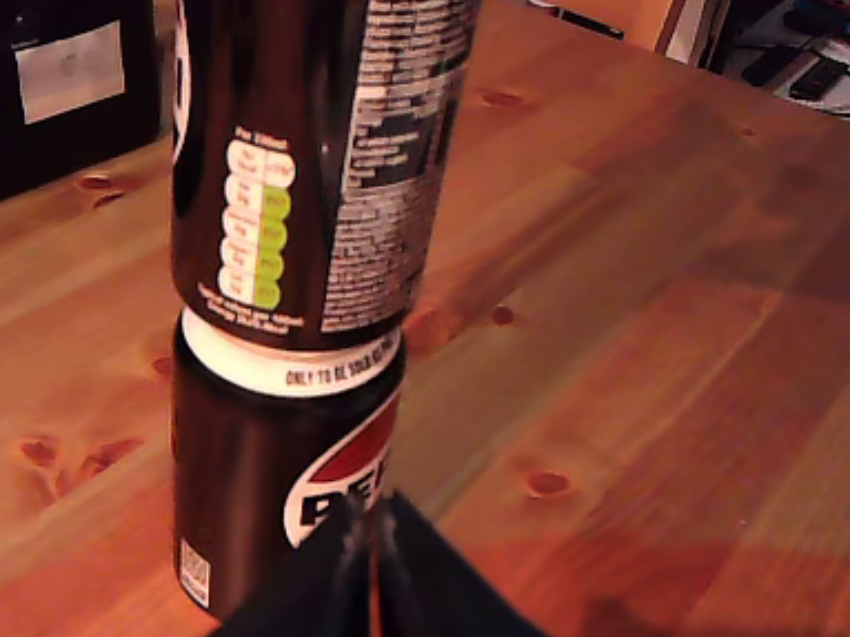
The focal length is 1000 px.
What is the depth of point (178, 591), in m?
0.33
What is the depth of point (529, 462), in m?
0.39
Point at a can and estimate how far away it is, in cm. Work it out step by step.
Location: (280, 436)
Opposite edges: (174, 461), (379, 483)
Span in pixels = √((379 - 174)² + (483 - 461)²) = 206 px
True span ≈ 5.8 cm
Depth = focal length × true span / span in pixels = 1000 × 5.8 / 206 = 28.2 cm
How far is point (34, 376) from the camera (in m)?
0.40
